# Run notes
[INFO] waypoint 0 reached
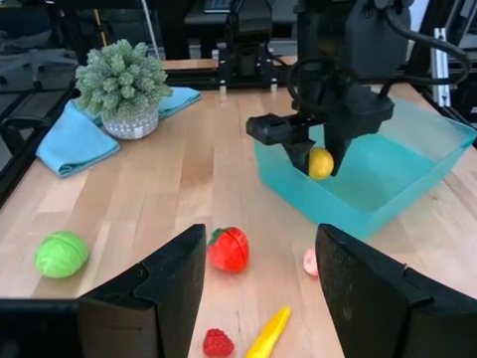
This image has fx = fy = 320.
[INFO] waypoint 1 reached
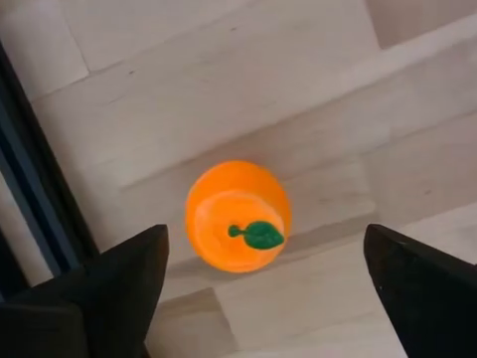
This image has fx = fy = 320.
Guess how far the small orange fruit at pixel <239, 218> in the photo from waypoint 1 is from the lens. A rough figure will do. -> 13 cm
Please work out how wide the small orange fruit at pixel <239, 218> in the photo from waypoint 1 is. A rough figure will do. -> 4 cm
